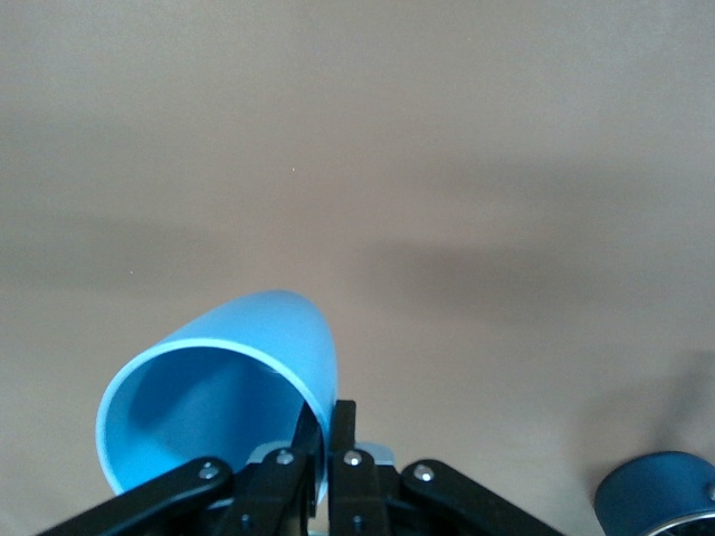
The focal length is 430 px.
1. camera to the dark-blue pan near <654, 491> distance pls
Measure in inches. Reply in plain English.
From the viewpoint of this photo, the dark-blue pan near <654, 491> is 19.1 in away.
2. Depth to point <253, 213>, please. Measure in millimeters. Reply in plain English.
Point <253, 213> lies at roughly 409 mm from the camera.
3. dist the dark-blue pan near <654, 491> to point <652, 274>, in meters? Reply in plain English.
The distance from the dark-blue pan near <654, 491> to point <652, 274> is 0.257 m.
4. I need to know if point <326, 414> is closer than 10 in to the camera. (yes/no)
Yes
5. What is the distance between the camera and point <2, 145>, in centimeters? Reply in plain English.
The estimated depth of point <2, 145> from the camera is 38.8 cm.
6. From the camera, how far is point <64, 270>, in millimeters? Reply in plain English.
Point <64, 270> lies at roughly 439 mm from the camera.
